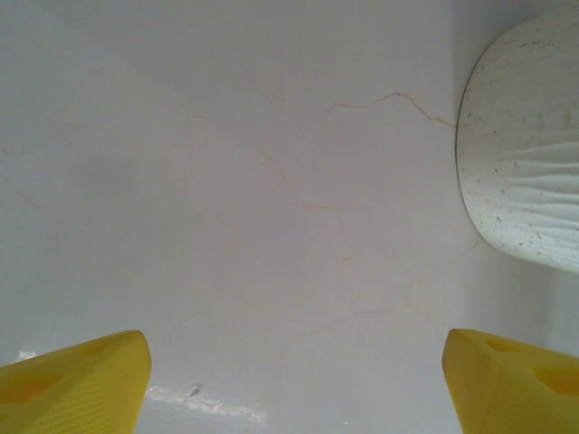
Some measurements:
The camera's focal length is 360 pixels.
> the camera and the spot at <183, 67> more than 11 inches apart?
No.
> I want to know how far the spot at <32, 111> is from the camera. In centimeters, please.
Roughly 16.6 centimeters.
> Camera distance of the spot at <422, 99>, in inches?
Roughly 10.7 inches.
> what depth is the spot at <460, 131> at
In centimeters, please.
Roughly 28.3 centimeters.
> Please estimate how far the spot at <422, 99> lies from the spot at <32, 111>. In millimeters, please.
Roughly 252 millimeters.
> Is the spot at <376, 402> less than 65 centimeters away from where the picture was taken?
Yes.
